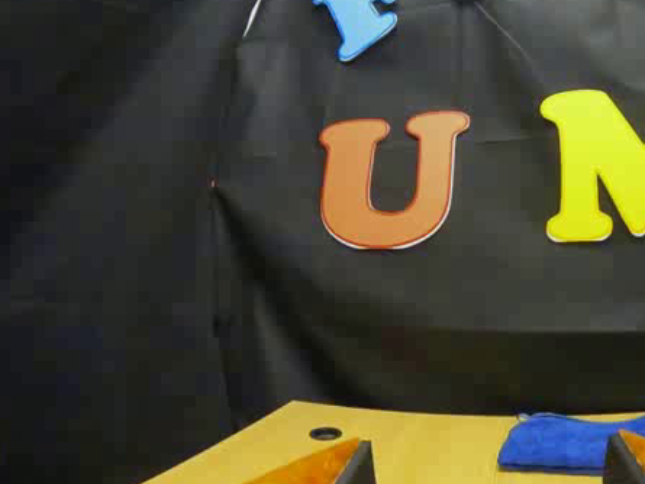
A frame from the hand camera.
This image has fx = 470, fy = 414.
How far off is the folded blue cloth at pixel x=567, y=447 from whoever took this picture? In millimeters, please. 500
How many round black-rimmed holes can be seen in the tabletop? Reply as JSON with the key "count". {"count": 1}
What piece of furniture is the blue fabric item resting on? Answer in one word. Table
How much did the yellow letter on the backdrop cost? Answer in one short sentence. The photo can't tell me what the yellow letter cost.
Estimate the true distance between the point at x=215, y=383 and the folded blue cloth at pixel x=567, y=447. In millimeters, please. 724
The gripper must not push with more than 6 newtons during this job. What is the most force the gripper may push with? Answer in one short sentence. The gripper may push with at most 6 newtons.
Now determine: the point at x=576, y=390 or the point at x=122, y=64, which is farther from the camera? point at x=122, y=64
